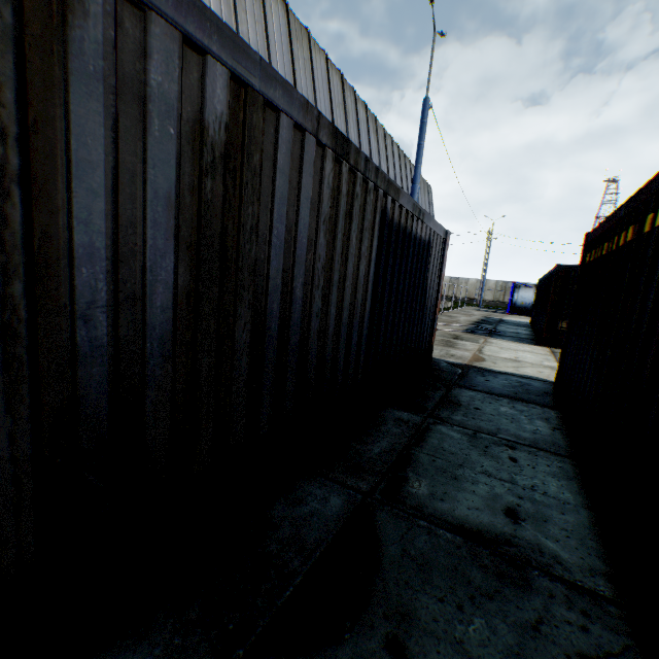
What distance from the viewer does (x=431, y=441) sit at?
385 cm

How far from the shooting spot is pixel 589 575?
217 centimetres

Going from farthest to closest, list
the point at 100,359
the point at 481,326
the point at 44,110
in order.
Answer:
the point at 481,326 > the point at 100,359 > the point at 44,110

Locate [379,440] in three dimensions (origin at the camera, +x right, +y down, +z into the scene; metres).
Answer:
(0.57, 1.26, 3.75)

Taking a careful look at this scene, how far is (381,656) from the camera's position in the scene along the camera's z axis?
158 cm

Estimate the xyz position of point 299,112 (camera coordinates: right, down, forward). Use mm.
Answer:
(-215, -1531, 2328)

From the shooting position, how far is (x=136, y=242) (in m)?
1.53

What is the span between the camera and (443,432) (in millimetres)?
4098

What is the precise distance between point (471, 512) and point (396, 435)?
1.31 m

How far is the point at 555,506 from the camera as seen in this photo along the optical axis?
2861mm

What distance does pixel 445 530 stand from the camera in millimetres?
2443

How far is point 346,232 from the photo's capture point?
328 cm

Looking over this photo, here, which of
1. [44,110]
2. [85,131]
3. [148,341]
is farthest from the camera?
[148,341]

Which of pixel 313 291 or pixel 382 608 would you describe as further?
pixel 313 291

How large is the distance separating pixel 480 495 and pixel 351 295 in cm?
225

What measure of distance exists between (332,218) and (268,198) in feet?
2.91

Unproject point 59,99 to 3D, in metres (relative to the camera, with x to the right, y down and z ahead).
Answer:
(-0.99, -0.85, 1.21)

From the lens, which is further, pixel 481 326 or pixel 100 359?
pixel 481 326

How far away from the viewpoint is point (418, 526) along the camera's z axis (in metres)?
2.46

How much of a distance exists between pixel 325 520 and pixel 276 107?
288cm

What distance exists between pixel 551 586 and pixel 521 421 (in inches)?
118

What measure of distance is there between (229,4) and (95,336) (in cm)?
1246

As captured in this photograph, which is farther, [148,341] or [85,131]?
[148,341]
